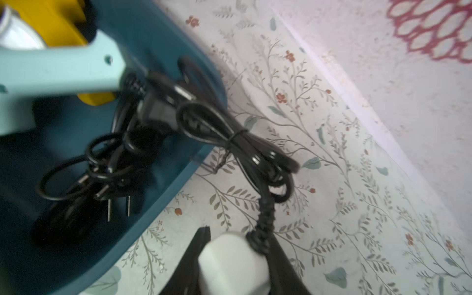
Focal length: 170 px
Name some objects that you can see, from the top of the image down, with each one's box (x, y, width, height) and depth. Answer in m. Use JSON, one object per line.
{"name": "yellow plastic object", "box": [0, 0, 115, 106], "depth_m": 0.132}
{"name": "black power cord", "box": [32, 76, 136, 168], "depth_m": 0.118}

